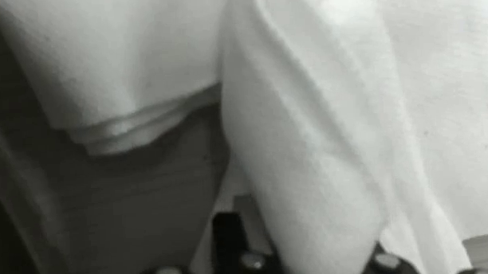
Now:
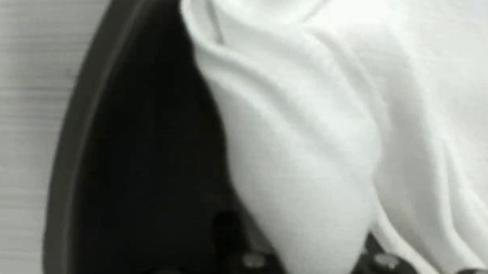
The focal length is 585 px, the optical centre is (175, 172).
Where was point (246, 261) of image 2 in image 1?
on the gripper
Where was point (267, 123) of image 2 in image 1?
moved
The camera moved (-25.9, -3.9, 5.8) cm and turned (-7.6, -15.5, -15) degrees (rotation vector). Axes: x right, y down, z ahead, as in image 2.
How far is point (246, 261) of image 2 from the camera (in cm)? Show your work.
In image 1: it moves with the camera, so can't triangulate
Depth ~ 13.0 cm
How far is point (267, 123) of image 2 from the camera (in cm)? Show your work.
In image 1: it moved, so can't triangulate
Depth ~ 13.0 cm
